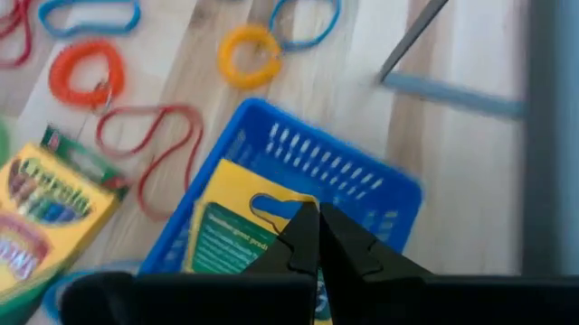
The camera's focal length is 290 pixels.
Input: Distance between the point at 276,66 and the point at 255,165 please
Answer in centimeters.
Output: roughly 8.2 centimeters
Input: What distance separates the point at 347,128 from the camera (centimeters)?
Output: It's 22.8 centimeters away.
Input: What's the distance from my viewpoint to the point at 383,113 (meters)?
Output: Roughly 0.234 meters.
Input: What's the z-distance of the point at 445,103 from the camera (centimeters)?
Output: It's roughly 24.2 centimeters from the lens.
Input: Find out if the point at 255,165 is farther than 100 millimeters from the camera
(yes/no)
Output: yes
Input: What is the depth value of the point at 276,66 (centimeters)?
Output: Somewhere near 23.1 centimeters.
